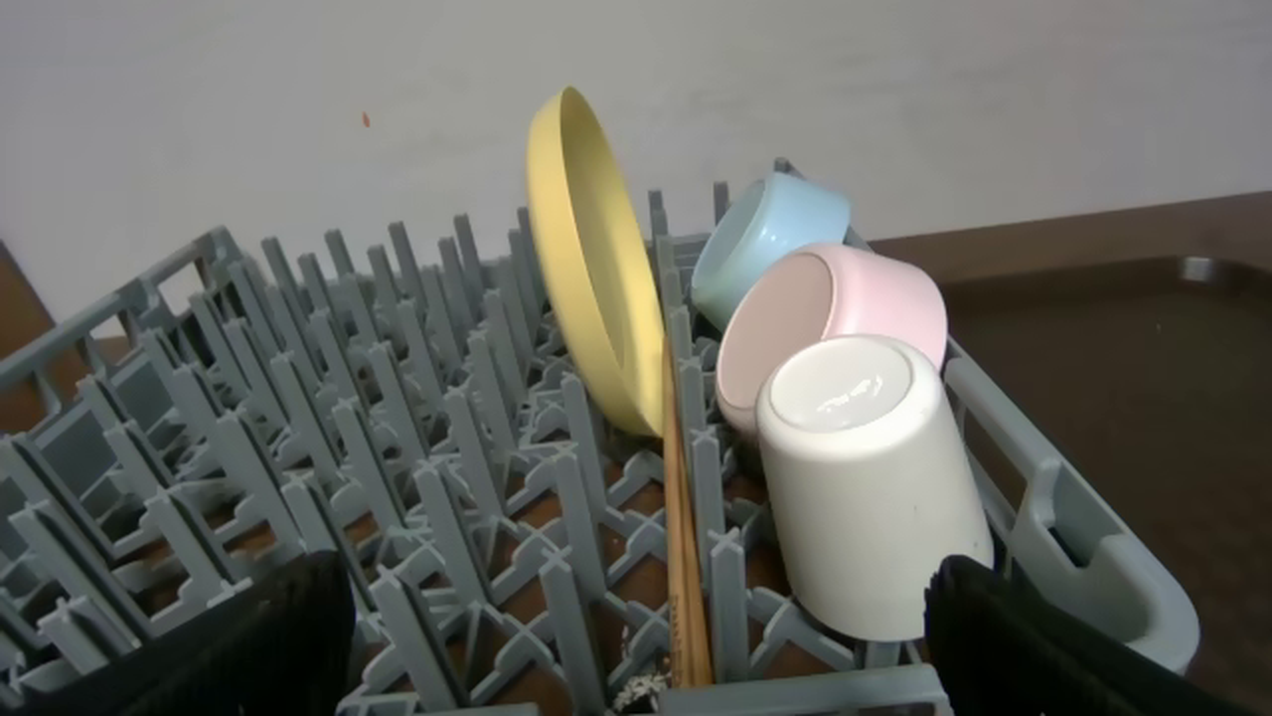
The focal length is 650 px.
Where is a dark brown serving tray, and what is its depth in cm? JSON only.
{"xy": [1123, 347], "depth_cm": 41.6}
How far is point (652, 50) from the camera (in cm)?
52.7
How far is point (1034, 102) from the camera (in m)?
0.564
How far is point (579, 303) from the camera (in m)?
0.256
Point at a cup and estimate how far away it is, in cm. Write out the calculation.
Pixel: (837, 289)
Opposite edges: (718, 363), (933, 283)
Size in pixels = √((933 - 718)² + (363 - 283)²) = 229 px
True size ≈ 10.5 cm
Distance from the camera = focal length · true size / size in pixels = 650 · 10.5 / 229 = 29.8 cm
